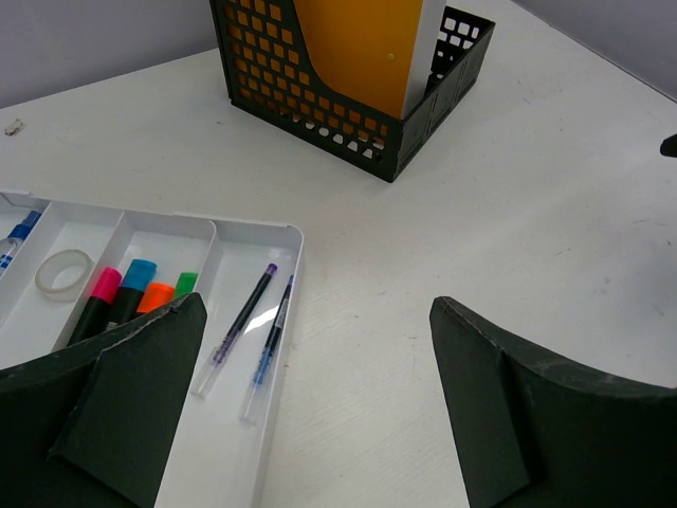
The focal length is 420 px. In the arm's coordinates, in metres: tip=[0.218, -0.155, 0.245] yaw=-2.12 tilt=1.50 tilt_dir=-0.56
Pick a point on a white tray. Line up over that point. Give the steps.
White tray: at (215, 470)
Going straight down, the gripper lands at: (313, 443)
Offset right in the picture: about -0.077 m
Offset up in the picture: about -0.021 m
Picture right, in the arm's axes = (cos(yaw), sin(yaw)) = (cos(-2.12), sin(-2.12)) = (-0.522, -0.853)
Picture up, in the arm's axes = (-sin(yaw), cos(yaw)) = (0.853, -0.522)
Move = offset right * picture right + offset up * picture up = -0.077 * (-0.522, -0.853) + (-0.021) * (0.853, -0.522) = (0.022, 0.077) m
Goal = tip + move = (0.218, -0.155) + (0.022, 0.077) = (0.240, -0.078) m
Length of the move = sqrt(0.022^2 + 0.077^2) = 0.080 m
Lined up before the move (within 0.02 m)? 0.080 >= 0.02, so no
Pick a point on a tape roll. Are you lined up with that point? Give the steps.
Tape roll: at (71, 258)
Going straight down, the gripper lands at: (313, 443)
Offset right in the picture: about -0.247 m
Offset up in the picture: about 0.164 m
Picture right, in the arm's axes = (cos(yaw), sin(yaw)) = (cos(-2.12), sin(-2.12)) = (-0.522, -0.853)
Picture up, in the arm's axes = (-sin(yaw), cos(yaw)) = (0.853, -0.522)
Move = offset right * picture right + offset up * picture up = -0.247 * (-0.522, -0.853) + 0.164 * (0.853, -0.522) = (0.269, 0.125) m
Goal = tip + move = (0.218, -0.155) + (0.269, 0.125) = (0.487, -0.030) m
Length of the move = sqrt(0.269^2 + 0.125^2) = 0.297 m
Lined up (within 0.02 m)? 0.297 >= 0.02, so no
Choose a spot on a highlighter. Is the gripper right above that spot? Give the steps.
Highlighter: at (140, 274)
Going straight down, the gripper lands at: (313, 443)
Offset right in the picture: about -0.172 m
Offset up in the picture: about 0.145 m
Picture right, in the arm's axes = (cos(yaw), sin(yaw)) = (cos(-2.12), sin(-2.12)) = (-0.522, -0.853)
Picture up, in the arm's axes = (-sin(yaw), cos(yaw)) = (0.853, -0.522)
Move = offset right * picture right + offset up * picture up = -0.172 * (-0.522, -0.853) + 0.145 * (0.853, -0.522) = (0.213, 0.071) m
Goal = tip + move = (0.218, -0.155) + (0.213, 0.071) = (0.431, -0.084) m
Length of the move = sqrt(0.213^2 + 0.071^2) = 0.225 m
Lined up (within 0.02 m)? 0.225 >= 0.02, so no
